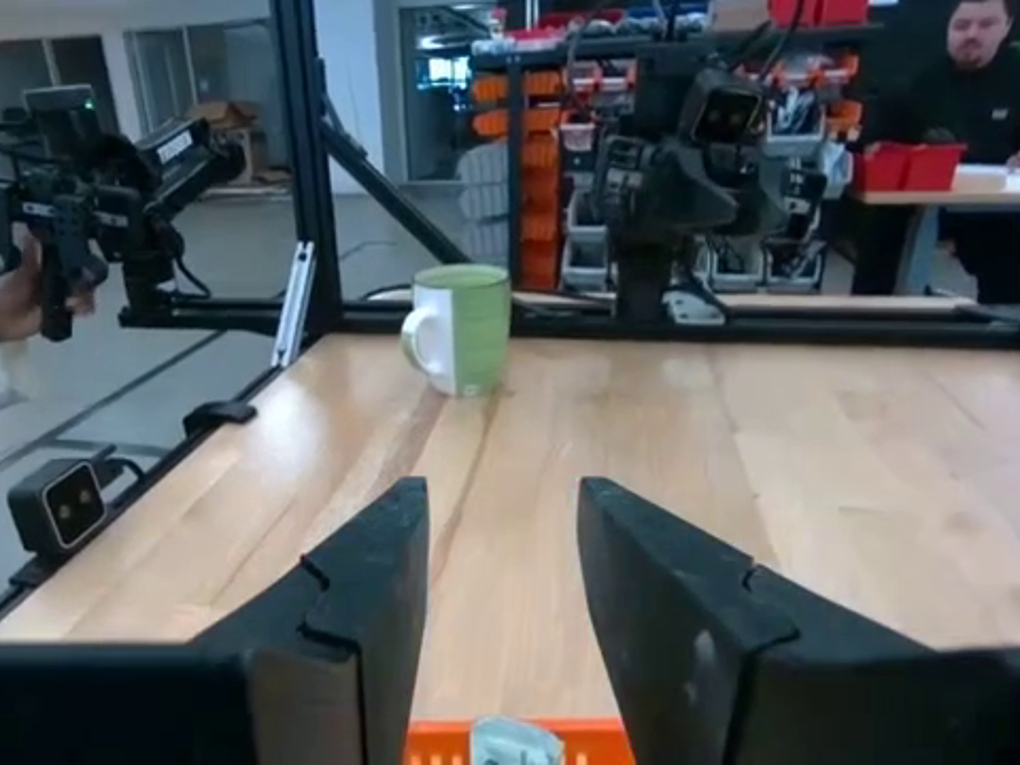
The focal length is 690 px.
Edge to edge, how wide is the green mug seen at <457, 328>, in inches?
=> About 3.6in.
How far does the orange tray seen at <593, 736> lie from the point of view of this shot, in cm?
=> That's 22.8cm.
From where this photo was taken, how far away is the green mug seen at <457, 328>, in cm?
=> 58.0cm, roughly.
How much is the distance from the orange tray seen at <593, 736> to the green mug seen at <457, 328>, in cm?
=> My estimate is 39.0cm.
